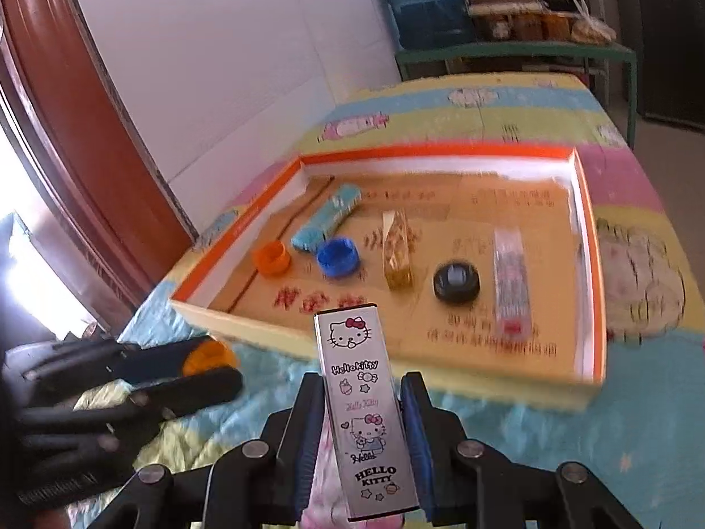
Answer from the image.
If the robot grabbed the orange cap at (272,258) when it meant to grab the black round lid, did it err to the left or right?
Left.
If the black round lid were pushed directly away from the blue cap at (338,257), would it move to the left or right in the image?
Right.
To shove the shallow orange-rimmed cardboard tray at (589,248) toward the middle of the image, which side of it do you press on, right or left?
Right.
